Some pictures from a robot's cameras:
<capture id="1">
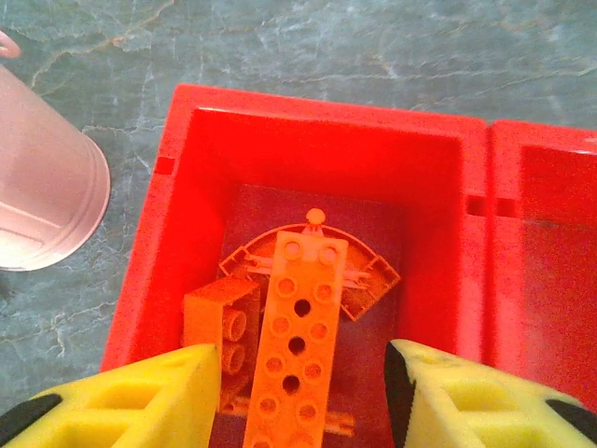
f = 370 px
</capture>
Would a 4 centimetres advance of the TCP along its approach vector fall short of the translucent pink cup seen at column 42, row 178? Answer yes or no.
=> yes
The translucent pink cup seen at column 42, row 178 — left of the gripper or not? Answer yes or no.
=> yes
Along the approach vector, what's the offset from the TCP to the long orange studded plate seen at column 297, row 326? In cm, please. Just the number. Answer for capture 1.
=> 5.2
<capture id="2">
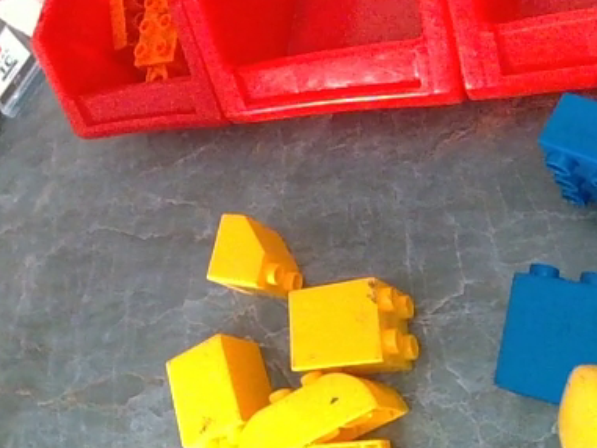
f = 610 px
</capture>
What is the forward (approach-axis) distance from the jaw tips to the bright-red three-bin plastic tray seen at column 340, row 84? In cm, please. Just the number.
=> 19.2
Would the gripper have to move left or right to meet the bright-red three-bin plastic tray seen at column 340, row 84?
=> right
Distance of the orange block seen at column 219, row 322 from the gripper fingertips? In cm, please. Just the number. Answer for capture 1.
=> 6.3
